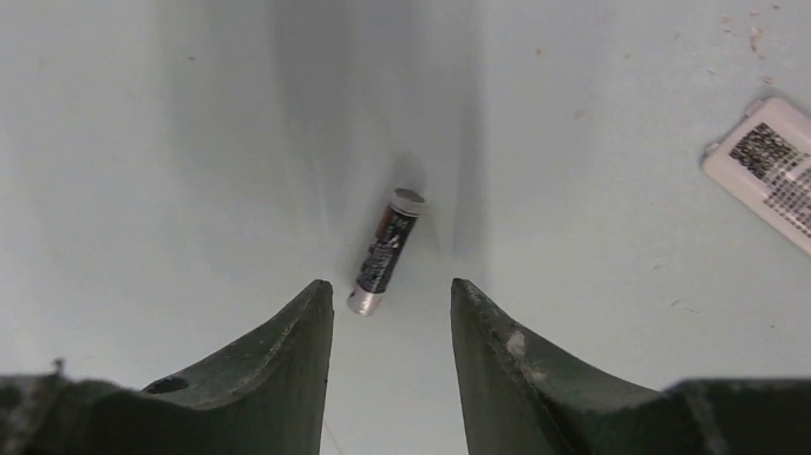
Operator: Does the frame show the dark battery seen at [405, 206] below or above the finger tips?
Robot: Above
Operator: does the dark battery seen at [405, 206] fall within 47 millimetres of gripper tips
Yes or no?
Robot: Yes
